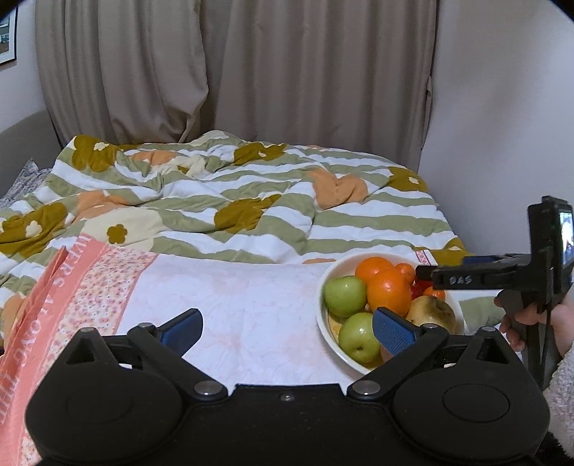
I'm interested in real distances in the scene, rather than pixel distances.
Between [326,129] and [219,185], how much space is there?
2.310 ft

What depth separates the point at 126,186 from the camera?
0.825m

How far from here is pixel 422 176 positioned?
1212 mm

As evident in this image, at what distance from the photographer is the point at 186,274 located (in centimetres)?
36.8

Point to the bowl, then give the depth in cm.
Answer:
(325, 324), 28.1 cm

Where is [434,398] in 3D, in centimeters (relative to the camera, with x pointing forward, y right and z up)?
(5.2, 3.6, -3.7)

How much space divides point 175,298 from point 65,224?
0.748 m

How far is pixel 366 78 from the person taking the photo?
1.077m

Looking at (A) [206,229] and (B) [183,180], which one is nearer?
(A) [206,229]

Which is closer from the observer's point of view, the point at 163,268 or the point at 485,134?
the point at 163,268

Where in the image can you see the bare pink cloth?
(251, 298)

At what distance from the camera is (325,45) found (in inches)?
37.90

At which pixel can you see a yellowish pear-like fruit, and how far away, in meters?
(432,311), 0.259 meters

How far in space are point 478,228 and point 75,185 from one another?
1561 mm

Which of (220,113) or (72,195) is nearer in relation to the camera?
(72,195)

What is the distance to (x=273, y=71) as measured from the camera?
3.535 feet

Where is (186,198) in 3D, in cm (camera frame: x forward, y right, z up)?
(81.5, -32.9, 16.7)

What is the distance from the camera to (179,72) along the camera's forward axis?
3.105 ft

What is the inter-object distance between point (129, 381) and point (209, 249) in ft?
2.116

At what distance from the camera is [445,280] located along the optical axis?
0.721 ft
